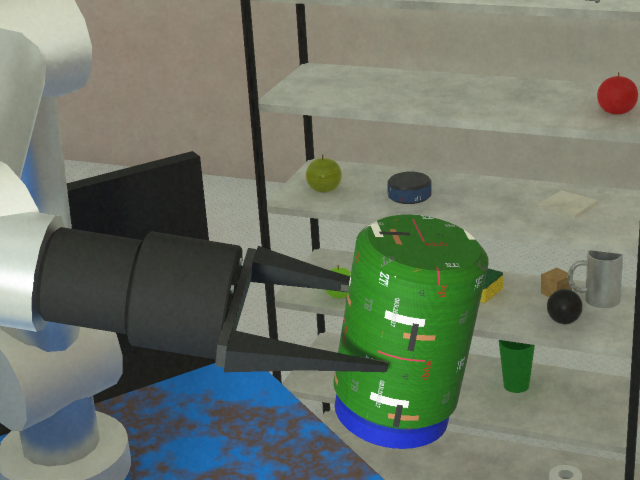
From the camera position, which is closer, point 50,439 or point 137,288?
point 137,288

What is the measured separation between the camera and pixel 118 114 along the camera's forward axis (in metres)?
4.301

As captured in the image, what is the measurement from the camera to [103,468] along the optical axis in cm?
116.3

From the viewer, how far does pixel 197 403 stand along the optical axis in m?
1.310

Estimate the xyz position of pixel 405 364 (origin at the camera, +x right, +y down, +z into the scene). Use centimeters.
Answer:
(5.0, 7.3, 73.6)

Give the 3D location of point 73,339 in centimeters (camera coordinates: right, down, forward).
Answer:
(-22.0, 8.9, 112.6)

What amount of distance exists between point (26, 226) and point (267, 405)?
0.587 m

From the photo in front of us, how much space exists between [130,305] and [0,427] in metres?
0.713

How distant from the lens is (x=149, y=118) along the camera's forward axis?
13.977 feet

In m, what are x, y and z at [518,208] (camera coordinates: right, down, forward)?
(0.373, -0.059, 2.369)

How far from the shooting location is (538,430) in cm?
244.4

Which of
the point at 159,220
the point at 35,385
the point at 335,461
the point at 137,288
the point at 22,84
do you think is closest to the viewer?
the point at 137,288

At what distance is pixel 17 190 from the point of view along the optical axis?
77.1 centimetres

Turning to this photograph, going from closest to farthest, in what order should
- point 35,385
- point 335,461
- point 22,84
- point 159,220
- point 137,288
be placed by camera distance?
point 137,288
point 22,84
point 35,385
point 335,461
point 159,220

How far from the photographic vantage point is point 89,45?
1.010 m

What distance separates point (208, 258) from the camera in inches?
29.54

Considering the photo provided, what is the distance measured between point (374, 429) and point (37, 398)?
43.9 centimetres

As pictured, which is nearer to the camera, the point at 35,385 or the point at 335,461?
the point at 35,385

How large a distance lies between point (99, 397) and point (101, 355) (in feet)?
1.034

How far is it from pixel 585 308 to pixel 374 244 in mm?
1778

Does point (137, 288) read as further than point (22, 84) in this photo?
No

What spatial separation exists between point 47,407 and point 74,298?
39.7 centimetres

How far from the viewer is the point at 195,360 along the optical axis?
1.493m
